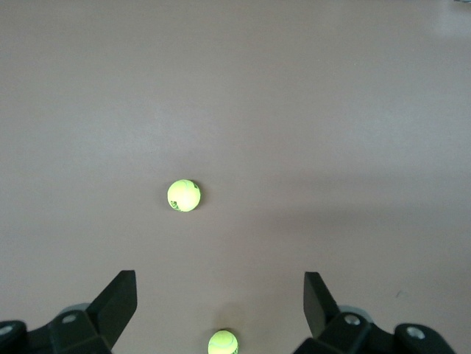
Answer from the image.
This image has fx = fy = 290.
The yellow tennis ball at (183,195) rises 0.06 metres from the floor.
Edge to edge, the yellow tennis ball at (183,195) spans 0.07 metres.
